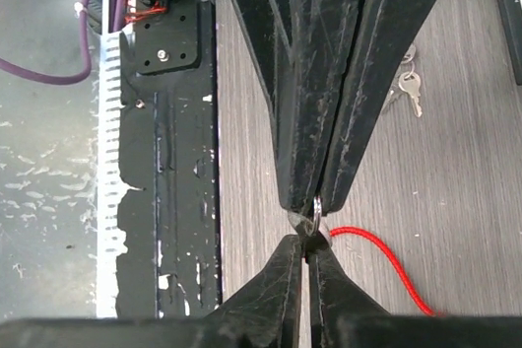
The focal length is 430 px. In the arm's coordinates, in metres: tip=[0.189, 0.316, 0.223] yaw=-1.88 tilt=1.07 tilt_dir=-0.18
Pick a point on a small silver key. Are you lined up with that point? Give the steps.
Small silver key: at (409, 80)
Spot straight below the gripper: (367, 264)
Offset right in the picture: about 0.039 m
Offset up in the picture: about 0.154 m
Picture right, in the arm's axes = (cos(yaw), sin(yaw)) = (cos(-1.88), sin(-1.88)) = (-0.304, -0.953)
Picture up, in the arm's axes = (-sin(yaw), cos(yaw)) = (0.953, -0.304)
Move = offset right * picture right + offset up * picture up = 0.039 * (-0.304, -0.953) + 0.154 * (0.953, -0.304) = (0.135, -0.084) m
Goal = tip + move = (0.189, 0.316) + (0.135, -0.084) = (0.324, 0.232) m
Length of the move = sqrt(0.135^2 + (-0.084)^2) = 0.159 m
Lined up (within 0.02 m)? 0.159 >= 0.02, so no
